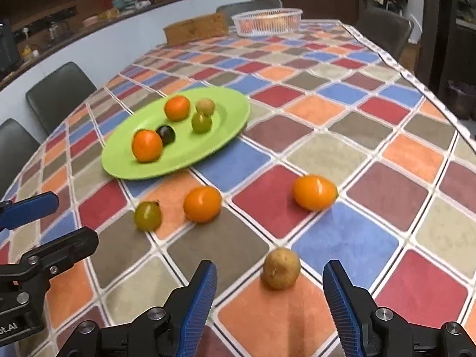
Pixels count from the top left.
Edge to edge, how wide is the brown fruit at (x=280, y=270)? 25 mm.
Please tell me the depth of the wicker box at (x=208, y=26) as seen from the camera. 798 mm.
